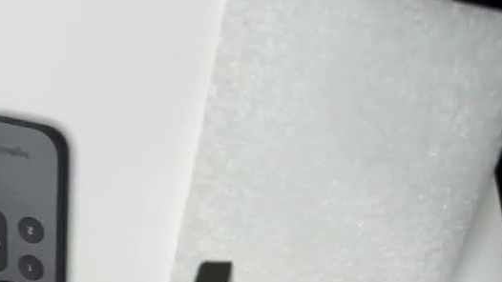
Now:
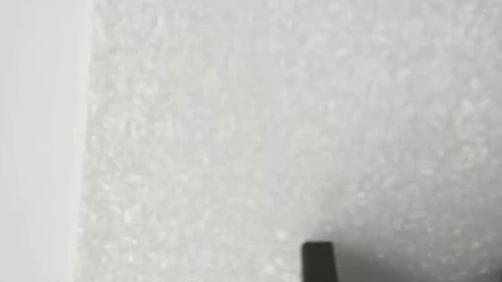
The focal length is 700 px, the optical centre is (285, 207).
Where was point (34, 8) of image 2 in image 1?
[119, 37]
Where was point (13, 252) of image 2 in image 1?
[103, 203]
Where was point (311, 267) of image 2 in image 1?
moved
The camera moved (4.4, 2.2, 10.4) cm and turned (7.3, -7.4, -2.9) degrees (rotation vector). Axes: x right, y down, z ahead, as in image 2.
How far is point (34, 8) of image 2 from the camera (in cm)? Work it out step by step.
In image 1: (119, 37)
Lens distortion: small
With the camera's turn undone = (119, 37) rotated by (-7.3, 7.4, 2.9) degrees = (221, 126)
Shift in x = 221 − 34 = 187 px
Pixels from centre = 221 − 285 = -64 px
Depth = (focal length × move right − pixels from centre × move ahead) / shift = (700 × 4.4 − (-64) × 10.4) / 187 = (3080 − (-665.6)) / 187 = 3745.6 / 187 = 20.0 cm
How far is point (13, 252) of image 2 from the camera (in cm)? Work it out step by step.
In image 1: (103, 203)
Lens distortion: small
With the camera's turn undone = (103, 203) rotated by (-7.3, 7.4, 2.9) degrees = (194, 285)
Shift in x = 194 − 13 = 181 px
Pixels from centre = 194 − 285 = -91 px
Depth = (focal length × move right − pixels from centre × move ahead) / shift = (700 × 4.4 − (-91) × 10.4) / 181 = (3080 − (-946.4)) / 181 = 4026.4 / 181 = 22.2 cm
